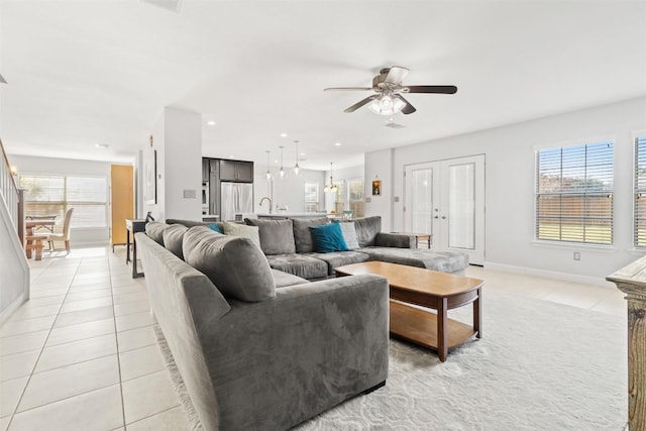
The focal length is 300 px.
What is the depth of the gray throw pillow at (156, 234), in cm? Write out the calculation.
Edge pixels: (165, 222), (159, 244)
Real size ≈ 19.2 cm
Size in the image = √((165 - 159)² + (244 - 222)²) = 23 px
Depth = focal length · real size / size in the image = 300 · 19.2 / 23 = 250.4 cm
